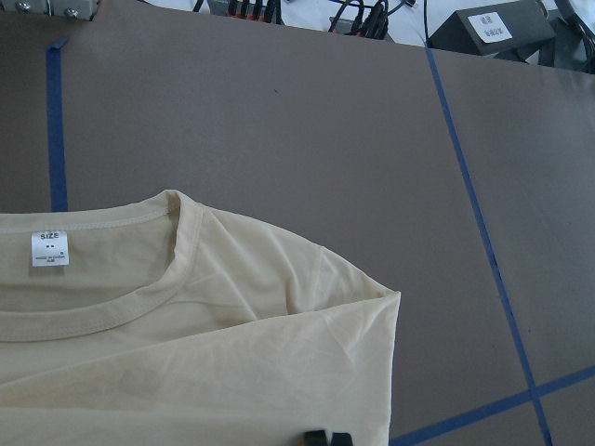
In this image, the depth of the spot at pixel column 15, row 300 is roughly 0.270 metres.
Comparing the spot at pixel column 96, row 289 with the spot at pixel column 146, row 81, the object at greater depth is the spot at pixel column 146, row 81.
As the crow flies, the spot at pixel column 146, row 81 to the spot at pixel column 183, row 105 is 0.035 metres.
From where the picture was taken, the spot at pixel column 161, row 242 is about 0.319 metres away.
